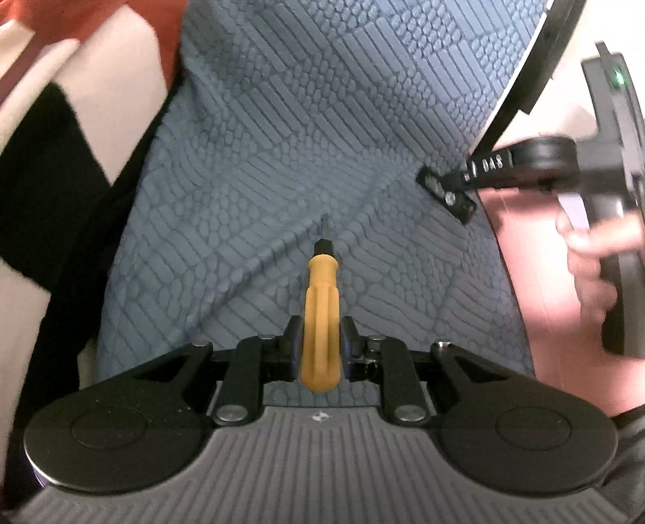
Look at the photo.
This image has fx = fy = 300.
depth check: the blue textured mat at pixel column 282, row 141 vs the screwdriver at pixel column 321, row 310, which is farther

the blue textured mat

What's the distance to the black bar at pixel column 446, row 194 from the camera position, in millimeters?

approx. 298 mm

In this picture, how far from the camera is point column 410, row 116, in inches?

approx. 12.0 in

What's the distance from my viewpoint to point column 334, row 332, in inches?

approx. 5.6 in

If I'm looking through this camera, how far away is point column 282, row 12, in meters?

approx. 0.205 m

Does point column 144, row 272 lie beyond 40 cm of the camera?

no

